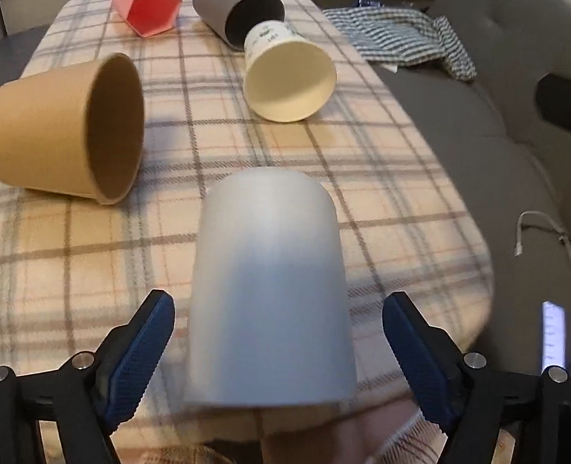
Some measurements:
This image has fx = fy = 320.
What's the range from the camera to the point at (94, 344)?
14.5cm
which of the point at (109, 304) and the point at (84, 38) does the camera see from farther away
The point at (84, 38)
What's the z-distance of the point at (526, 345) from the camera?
41.6cm
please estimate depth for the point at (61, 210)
17.6cm
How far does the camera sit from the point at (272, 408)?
15.0cm
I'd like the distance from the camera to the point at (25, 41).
104.3cm
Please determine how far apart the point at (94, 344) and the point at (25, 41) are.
185.5cm
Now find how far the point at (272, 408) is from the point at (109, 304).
10.4cm
